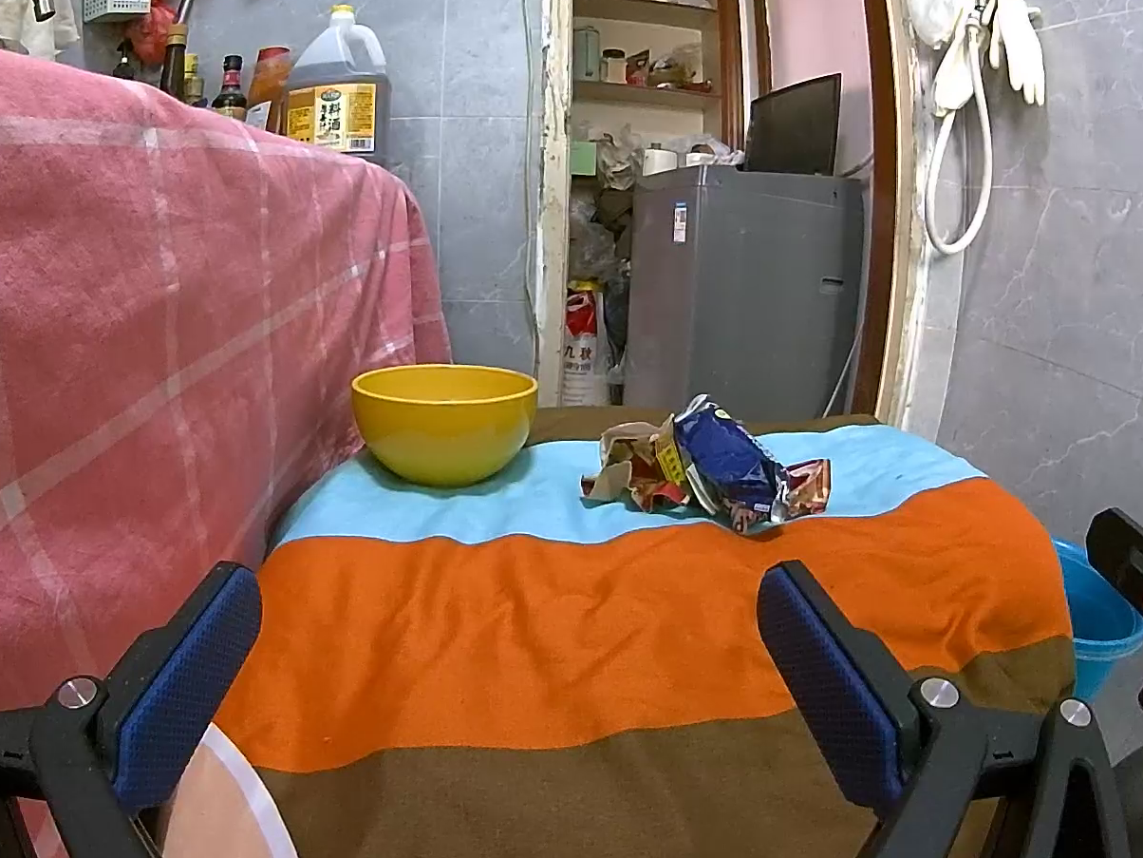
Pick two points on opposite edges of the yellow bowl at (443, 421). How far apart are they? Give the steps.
Physical size ≈ 12.1 cm
Opposite edges: (355, 422), (530, 428)
Apparent size = √((530 − 355)² + (428 − 422)²) = 175 px
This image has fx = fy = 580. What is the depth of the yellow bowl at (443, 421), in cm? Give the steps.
Distance = focal length × physical size / apparent size = 580 × 12.1 / 175 = 40.1 cm
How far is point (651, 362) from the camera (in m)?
1.56
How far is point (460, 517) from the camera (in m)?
0.35
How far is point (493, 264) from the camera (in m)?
0.90
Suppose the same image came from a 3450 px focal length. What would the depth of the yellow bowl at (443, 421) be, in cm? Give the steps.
Distance = focal length × physical size / apparent size = 3450 × 12.1 / 175 = 238.5 cm
